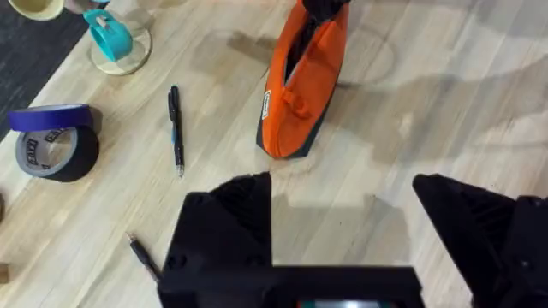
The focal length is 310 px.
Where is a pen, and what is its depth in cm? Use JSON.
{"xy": [175, 128], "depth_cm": 46.3}
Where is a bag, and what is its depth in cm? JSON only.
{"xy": [305, 81], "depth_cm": 37.5}
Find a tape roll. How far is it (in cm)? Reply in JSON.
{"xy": [56, 140], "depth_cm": 48.2}
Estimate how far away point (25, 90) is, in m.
1.59
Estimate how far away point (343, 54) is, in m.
0.43
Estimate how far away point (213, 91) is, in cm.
48.0
